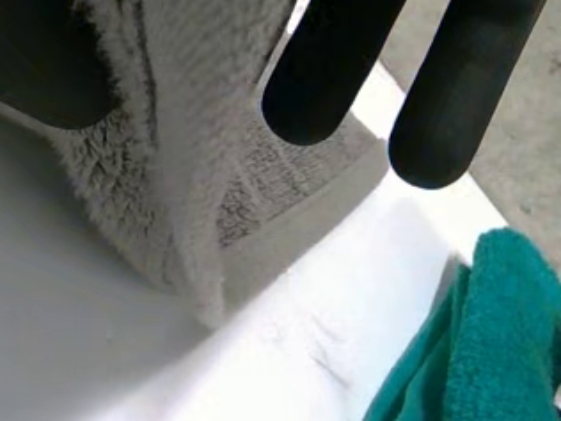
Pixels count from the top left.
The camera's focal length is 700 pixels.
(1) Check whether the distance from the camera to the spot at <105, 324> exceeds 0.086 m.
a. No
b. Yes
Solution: b
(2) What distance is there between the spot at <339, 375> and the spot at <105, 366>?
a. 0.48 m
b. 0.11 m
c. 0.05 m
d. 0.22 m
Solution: b
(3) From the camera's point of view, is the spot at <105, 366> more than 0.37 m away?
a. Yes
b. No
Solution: b
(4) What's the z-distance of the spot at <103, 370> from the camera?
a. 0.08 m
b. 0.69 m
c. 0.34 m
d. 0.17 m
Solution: d
